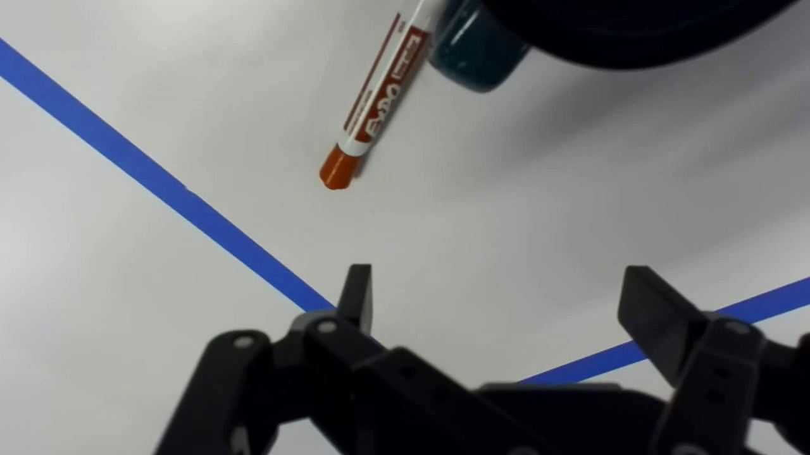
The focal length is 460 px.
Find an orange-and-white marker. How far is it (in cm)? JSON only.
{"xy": [412, 30], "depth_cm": 21.5}
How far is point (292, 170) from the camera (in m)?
0.278
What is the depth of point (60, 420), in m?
0.518
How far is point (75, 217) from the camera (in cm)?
32.5
